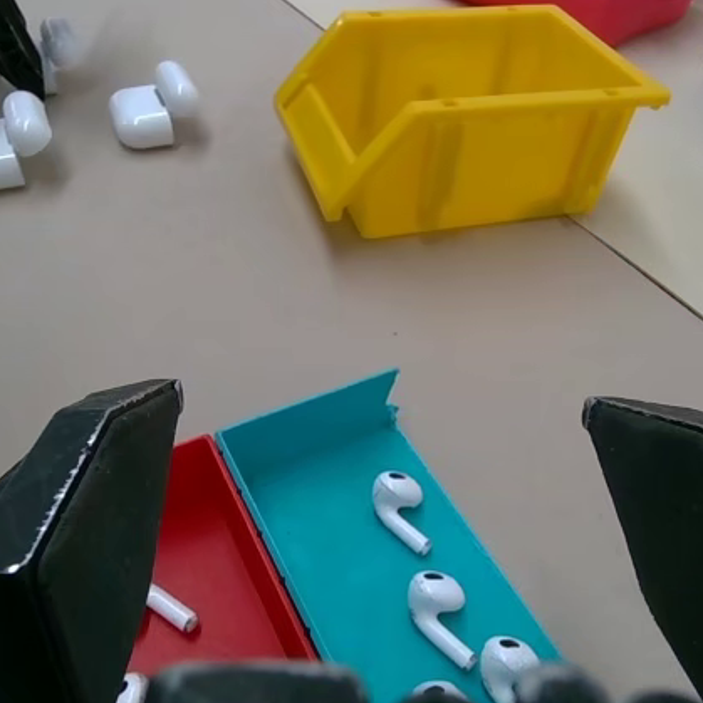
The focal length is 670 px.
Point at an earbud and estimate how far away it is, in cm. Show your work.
Pixel: (398, 490)
Endpoints: (393, 472), (405, 543)
Size in the image = sqrt((405 - 393)**2 + (543 - 472)**2) = 72 px
Physical size ~ 2.5 cm
Depth = focal length * physical size / size in the image = 670 * 2.5 / 72 = 23.3 cm
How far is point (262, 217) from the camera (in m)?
0.353
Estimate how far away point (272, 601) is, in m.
0.193
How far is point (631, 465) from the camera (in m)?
0.090
